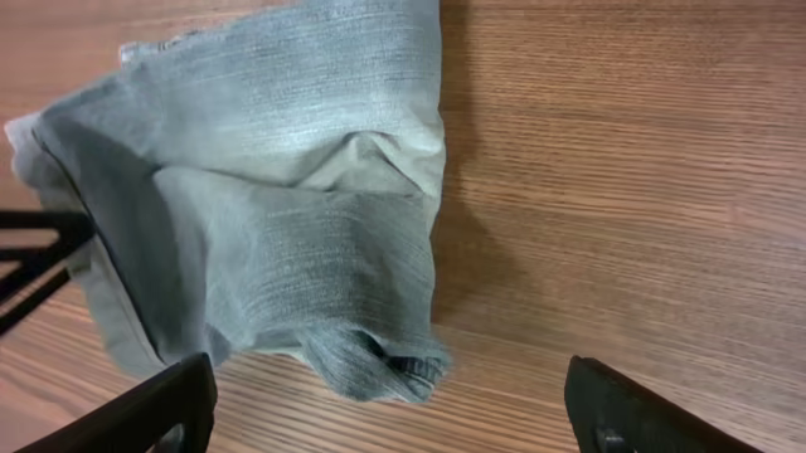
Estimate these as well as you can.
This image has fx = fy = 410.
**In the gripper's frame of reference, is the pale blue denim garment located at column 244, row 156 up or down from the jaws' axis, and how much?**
Up 0.005m

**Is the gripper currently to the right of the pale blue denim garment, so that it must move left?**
Yes

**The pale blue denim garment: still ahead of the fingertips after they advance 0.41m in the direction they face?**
No

